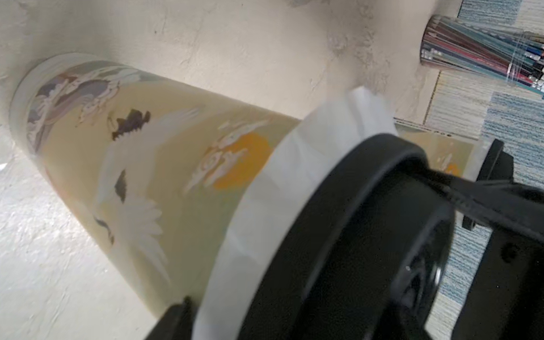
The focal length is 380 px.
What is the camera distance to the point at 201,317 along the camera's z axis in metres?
0.086

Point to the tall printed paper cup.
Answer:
(142, 169)

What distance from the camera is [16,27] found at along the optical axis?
0.172 m

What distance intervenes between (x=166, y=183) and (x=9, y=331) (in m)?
0.181

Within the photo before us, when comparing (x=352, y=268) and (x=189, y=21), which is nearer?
(x=352, y=268)

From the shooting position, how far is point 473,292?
0.537 feet

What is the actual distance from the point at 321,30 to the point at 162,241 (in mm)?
292

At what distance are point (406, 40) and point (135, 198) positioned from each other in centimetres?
48.8

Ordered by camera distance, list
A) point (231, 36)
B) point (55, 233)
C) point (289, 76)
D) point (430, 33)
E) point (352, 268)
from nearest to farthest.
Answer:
1. point (352, 268)
2. point (55, 233)
3. point (231, 36)
4. point (289, 76)
5. point (430, 33)

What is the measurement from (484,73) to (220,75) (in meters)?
0.467

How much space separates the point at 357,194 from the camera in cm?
8.2

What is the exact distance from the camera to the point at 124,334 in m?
0.294

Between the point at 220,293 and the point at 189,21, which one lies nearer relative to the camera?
the point at 220,293

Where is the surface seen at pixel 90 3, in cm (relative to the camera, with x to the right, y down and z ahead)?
(-9.2, -8.0, 19.0)

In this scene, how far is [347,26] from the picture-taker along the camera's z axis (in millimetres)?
379

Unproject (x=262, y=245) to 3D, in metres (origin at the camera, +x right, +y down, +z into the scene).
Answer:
(-0.002, 0.014, 0.082)

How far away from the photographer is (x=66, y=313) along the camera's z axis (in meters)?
0.251

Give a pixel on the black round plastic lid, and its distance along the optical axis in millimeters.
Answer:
(294, 280), 79 millimeters

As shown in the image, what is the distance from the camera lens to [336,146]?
88 millimetres
